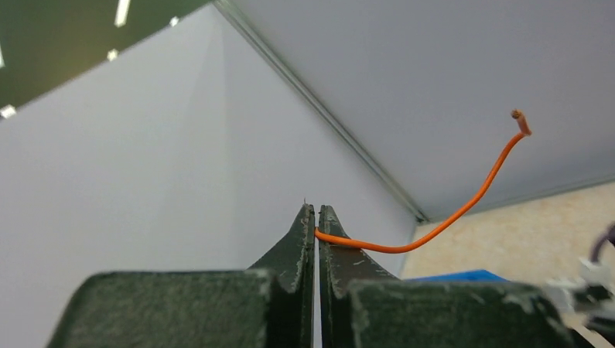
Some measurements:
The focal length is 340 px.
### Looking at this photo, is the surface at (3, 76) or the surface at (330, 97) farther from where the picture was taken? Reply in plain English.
Of the surface at (3, 76) and the surface at (330, 97), the camera is farther from the surface at (3, 76).

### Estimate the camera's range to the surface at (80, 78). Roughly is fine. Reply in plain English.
From the viewpoint of this photo, the surface at (80, 78) is 27 in away.

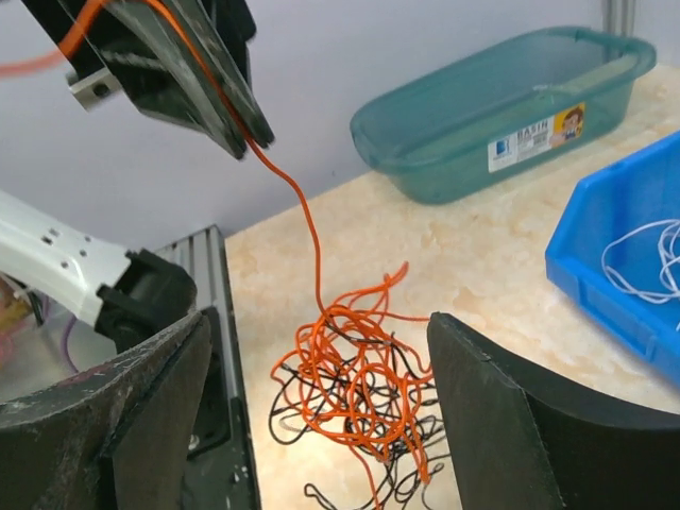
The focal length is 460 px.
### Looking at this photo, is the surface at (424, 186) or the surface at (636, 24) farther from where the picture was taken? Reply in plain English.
Of the surface at (424, 186) and the surface at (636, 24), the camera is farther from the surface at (636, 24).

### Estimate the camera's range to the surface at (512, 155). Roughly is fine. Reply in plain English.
From the viewpoint of this photo, the surface at (512, 155) is 22 in away.

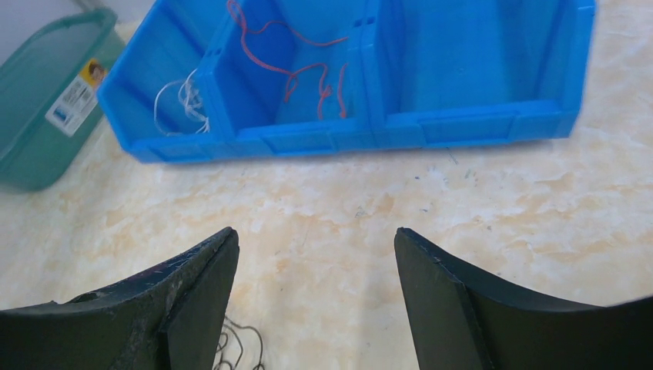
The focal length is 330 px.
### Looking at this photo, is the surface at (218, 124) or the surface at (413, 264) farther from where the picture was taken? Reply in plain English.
Of the surface at (218, 124) and the surface at (413, 264), the camera is farther from the surface at (218, 124).

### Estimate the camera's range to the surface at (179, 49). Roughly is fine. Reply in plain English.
From the viewpoint of this photo, the surface at (179, 49) is 18 in away.

